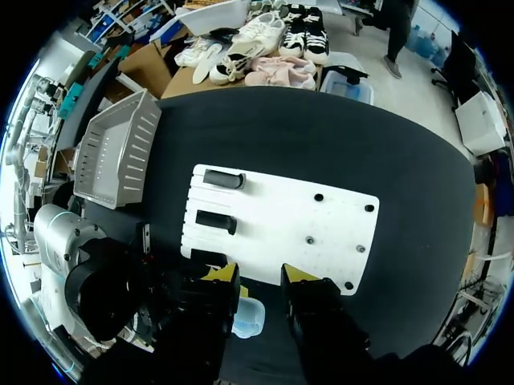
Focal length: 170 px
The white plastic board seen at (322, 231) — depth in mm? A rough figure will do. 224 mm
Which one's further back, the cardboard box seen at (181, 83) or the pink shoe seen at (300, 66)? The cardboard box
